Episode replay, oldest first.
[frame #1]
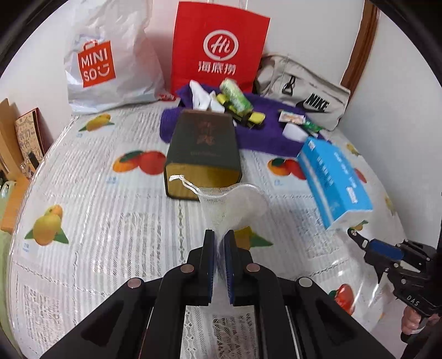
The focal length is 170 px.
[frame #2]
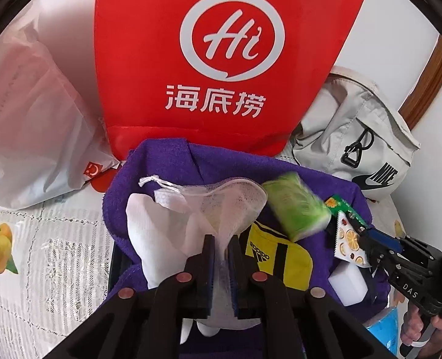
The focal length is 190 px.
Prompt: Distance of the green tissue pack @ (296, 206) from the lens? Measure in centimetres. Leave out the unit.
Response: 18.8

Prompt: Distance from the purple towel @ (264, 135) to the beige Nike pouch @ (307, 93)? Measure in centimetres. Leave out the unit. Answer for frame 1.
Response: 28.0

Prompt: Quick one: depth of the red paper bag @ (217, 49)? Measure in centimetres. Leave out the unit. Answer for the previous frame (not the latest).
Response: 30.3

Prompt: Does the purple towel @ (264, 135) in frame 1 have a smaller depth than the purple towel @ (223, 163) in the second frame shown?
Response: Nope

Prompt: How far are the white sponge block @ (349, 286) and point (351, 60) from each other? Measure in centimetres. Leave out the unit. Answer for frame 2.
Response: 38.5

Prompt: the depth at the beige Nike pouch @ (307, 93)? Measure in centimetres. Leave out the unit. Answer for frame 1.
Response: 38.0

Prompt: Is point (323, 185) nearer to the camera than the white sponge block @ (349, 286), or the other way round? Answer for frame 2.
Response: white sponge block @ (349, 286)

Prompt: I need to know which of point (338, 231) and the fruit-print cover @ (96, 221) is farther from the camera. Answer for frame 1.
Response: point (338, 231)

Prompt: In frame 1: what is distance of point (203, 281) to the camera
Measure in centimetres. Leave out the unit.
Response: 7.0

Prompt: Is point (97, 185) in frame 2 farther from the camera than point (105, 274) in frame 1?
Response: Yep

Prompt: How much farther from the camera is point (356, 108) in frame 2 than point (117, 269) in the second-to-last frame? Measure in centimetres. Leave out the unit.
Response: 5.1

